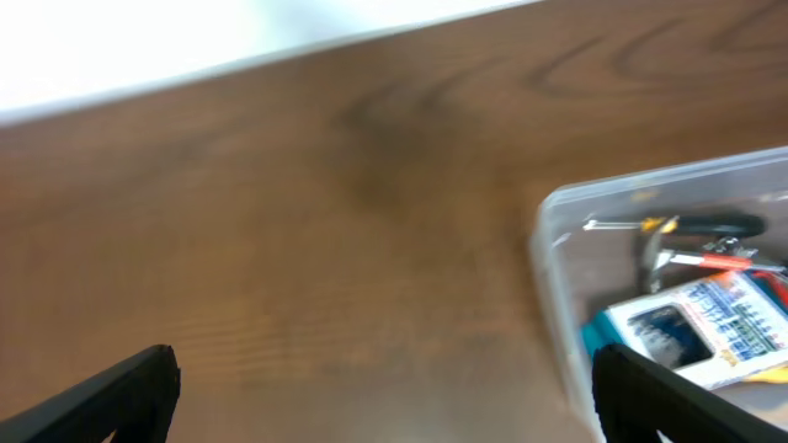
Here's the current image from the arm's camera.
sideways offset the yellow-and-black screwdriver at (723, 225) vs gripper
0.29 meters right
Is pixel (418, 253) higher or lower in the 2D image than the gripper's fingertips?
higher
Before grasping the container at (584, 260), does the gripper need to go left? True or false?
false
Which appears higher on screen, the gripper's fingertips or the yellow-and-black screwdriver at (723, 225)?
the yellow-and-black screwdriver at (723, 225)
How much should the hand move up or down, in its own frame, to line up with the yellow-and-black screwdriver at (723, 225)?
0.09 meters down
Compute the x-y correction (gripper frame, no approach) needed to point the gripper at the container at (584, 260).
0.18 meters right, 0.13 meters down
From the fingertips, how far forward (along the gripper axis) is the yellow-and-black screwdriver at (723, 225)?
0.25 meters
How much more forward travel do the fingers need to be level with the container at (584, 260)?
0.25 meters
